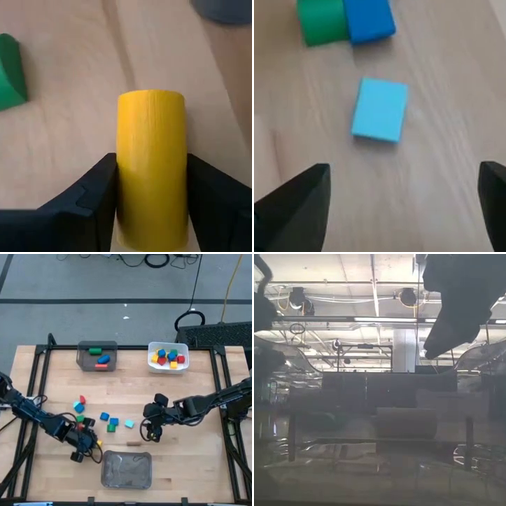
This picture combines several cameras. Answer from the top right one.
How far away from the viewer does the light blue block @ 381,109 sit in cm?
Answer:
21.2 centimetres.
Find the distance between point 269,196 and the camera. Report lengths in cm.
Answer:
7.9 centimetres.
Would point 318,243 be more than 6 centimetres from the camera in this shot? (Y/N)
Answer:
Y.
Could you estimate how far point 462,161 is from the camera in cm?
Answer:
22.0 centimetres.
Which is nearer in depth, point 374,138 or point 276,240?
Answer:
Point 276,240.
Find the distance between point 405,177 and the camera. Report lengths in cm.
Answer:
21.7 centimetres.
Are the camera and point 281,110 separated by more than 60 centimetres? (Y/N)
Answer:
N.
